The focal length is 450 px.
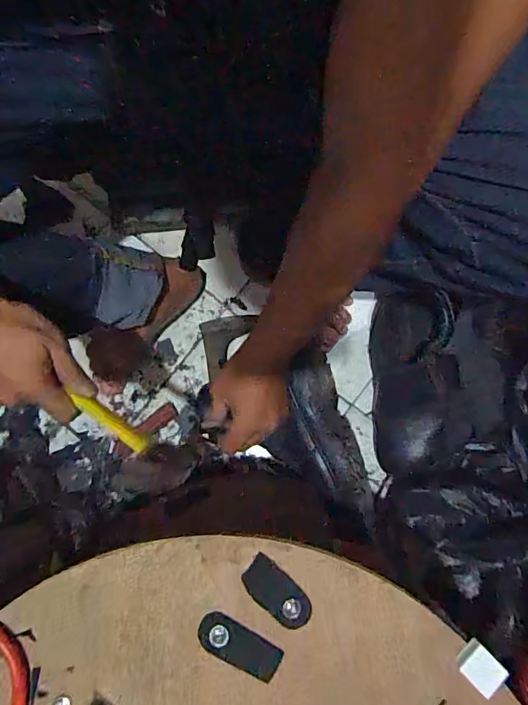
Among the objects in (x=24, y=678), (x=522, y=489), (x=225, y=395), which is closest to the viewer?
(x=24, y=678)

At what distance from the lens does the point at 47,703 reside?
1.133 feet

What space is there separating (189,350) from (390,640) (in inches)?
18.40

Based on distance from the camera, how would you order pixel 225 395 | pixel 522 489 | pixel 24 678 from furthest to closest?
pixel 522 489, pixel 225 395, pixel 24 678

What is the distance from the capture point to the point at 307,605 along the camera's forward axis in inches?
13.70

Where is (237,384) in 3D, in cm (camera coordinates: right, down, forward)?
(-3.0, 3.4, 49.6)

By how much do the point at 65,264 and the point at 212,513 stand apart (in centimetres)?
39.3

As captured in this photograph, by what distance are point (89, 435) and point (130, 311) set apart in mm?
238

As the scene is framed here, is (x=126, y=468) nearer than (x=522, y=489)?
No

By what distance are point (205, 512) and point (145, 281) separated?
336 mm

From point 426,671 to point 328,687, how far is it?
72mm

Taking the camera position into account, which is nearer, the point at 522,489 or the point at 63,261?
the point at 63,261

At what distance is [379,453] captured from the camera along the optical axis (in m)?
0.673

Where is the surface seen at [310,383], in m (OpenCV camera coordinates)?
(0.052, 0.034, 0.515)

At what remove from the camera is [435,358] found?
624 mm

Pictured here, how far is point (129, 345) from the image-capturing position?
2.304 ft

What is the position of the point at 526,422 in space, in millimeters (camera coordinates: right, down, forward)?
(340, 89, 589)

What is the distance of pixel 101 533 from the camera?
663mm

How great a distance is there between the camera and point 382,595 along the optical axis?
1.158 ft

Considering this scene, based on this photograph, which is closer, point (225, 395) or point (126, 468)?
point (225, 395)

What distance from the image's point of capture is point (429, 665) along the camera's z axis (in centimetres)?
34.3

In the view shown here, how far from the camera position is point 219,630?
1.141 feet

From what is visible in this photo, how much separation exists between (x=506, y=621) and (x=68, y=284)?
2.149 feet
